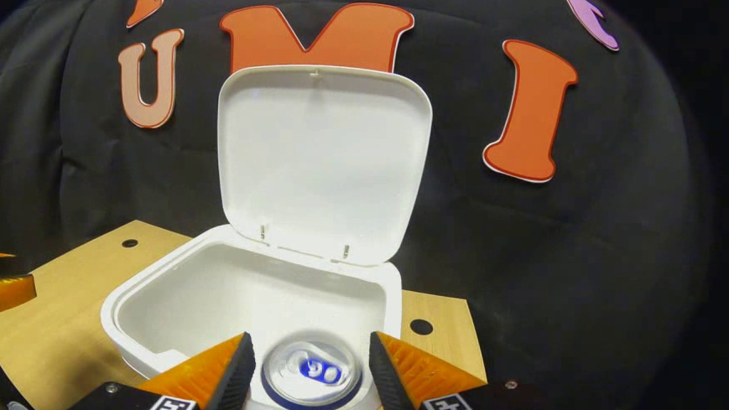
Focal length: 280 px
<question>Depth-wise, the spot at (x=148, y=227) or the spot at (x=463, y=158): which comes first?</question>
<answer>The nearer one is the spot at (x=463, y=158).</answer>
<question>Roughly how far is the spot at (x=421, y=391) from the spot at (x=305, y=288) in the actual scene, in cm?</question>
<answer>Close to 19.4 centimetres.</answer>
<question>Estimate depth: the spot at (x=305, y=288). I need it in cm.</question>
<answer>About 25.4 centimetres.</answer>
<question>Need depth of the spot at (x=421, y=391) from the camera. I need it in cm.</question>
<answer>The depth is 7.9 centimetres.</answer>
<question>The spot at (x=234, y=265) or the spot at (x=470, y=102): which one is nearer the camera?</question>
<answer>The spot at (x=234, y=265) is the nearer one.</answer>
